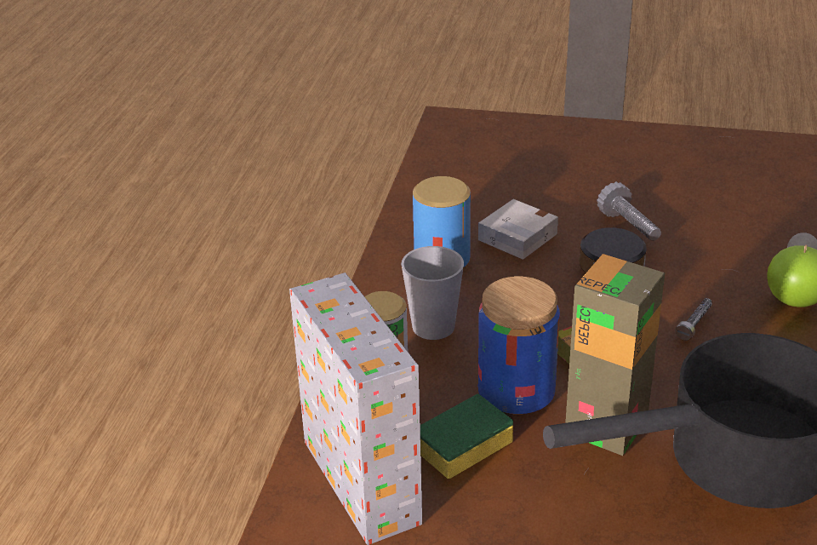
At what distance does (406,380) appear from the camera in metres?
1.086

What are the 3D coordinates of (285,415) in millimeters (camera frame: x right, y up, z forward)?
(-248, -287, 2401)

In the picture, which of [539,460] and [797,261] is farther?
[797,261]

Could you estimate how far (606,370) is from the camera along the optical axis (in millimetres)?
1225

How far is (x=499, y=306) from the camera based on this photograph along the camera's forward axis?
4.182 ft

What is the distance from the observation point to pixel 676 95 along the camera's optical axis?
11.554 feet

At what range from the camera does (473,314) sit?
1.488 meters

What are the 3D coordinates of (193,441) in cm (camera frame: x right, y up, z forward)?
(-42.3, -33.2, 234.4)

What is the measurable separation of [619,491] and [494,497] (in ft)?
0.426

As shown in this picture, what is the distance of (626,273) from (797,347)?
22.2cm

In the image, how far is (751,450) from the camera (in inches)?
45.94

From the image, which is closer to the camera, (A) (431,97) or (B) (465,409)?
(B) (465,409)

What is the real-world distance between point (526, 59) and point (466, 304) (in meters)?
2.378

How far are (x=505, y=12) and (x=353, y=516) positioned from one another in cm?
310.9

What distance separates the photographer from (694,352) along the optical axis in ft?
4.164

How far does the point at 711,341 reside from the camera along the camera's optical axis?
1.282m
